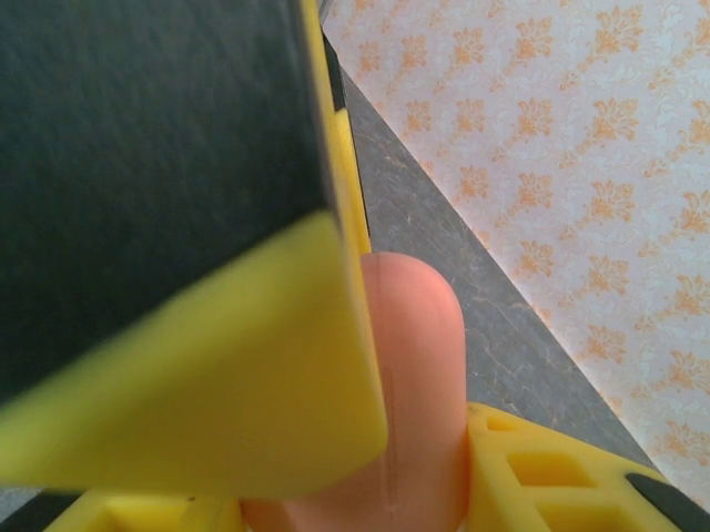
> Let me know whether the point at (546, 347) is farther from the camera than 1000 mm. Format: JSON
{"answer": false}
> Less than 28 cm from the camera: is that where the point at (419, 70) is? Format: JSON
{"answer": false}
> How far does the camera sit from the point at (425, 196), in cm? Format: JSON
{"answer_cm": 63.3}
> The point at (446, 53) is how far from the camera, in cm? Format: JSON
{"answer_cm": 62.8}
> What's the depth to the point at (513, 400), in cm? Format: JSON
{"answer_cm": 48.5}
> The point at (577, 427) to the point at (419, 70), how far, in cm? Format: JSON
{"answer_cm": 54.1}
